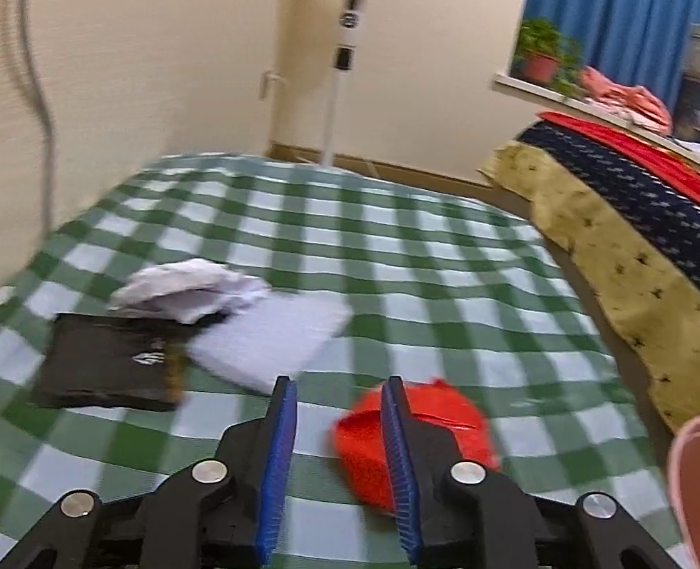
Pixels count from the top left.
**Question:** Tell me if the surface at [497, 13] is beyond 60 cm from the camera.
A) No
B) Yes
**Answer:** B) Yes

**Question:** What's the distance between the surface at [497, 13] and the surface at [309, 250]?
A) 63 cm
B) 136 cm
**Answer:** B) 136 cm

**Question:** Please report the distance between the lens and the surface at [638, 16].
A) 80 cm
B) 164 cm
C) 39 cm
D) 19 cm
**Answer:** B) 164 cm

